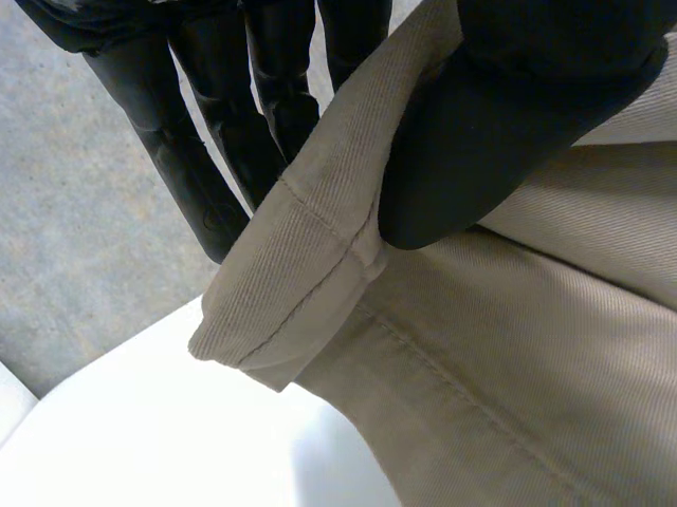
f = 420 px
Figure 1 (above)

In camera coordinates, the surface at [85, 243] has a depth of 550 millimeters.
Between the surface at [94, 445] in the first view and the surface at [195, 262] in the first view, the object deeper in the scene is the surface at [195, 262] in the first view.
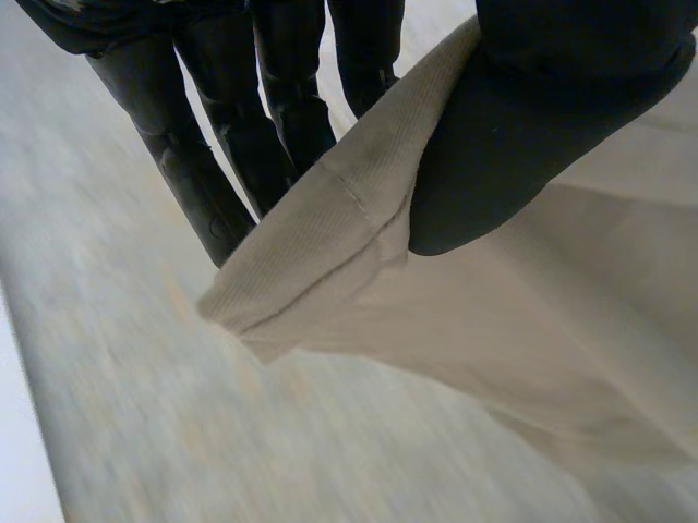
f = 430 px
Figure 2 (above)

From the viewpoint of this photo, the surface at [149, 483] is 536 millimeters away.
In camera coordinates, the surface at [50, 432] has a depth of 557 millimeters.
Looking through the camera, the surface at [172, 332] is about 591 millimeters away.
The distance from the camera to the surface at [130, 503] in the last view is 529 millimeters.
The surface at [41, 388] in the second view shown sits 564 millimeters from the camera.
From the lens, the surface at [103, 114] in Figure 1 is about 525 millimeters away.
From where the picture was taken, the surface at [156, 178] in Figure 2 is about 590 millimeters away.
